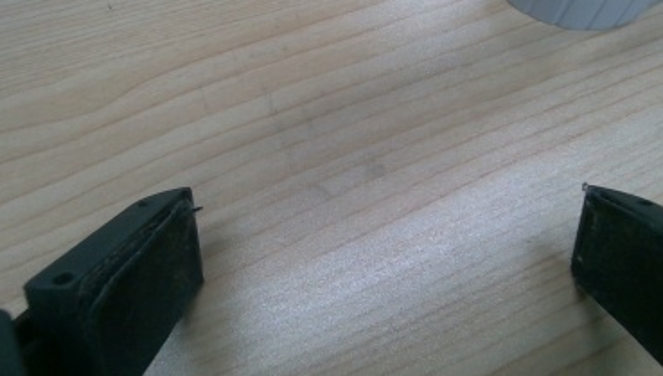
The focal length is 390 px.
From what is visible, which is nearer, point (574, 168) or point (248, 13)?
point (574, 168)

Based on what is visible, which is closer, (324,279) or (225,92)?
(324,279)

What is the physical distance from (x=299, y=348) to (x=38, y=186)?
0.085 m

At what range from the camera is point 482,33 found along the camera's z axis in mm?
129

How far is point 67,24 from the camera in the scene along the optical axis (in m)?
0.137

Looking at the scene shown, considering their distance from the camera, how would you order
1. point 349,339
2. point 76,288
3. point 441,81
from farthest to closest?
point 441,81 > point 349,339 > point 76,288

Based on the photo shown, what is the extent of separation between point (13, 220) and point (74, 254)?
0.201 feet

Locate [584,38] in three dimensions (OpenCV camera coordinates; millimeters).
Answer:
(86, -50, 127)

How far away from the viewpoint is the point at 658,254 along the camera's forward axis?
0.059 m

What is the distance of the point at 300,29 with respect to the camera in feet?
0.435

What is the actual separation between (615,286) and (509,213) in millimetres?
35

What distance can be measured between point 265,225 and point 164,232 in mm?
31

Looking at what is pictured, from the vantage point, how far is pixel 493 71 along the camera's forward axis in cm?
12.2

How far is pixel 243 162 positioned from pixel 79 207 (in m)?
0.045

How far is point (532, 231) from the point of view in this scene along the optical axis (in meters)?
0.100

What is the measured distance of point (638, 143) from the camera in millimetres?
109

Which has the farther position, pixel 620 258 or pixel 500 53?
pixel 500 53

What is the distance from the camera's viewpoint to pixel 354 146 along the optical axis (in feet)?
0.369

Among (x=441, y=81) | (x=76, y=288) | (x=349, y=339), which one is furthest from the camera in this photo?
(x=441, y=81)

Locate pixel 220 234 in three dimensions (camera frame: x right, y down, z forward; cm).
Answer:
(-2.9, 1.2, 10.3)

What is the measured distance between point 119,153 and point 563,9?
0.147 meters

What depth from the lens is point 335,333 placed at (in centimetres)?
9.1

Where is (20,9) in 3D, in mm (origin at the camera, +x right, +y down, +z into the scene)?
(-110, -63, 140)
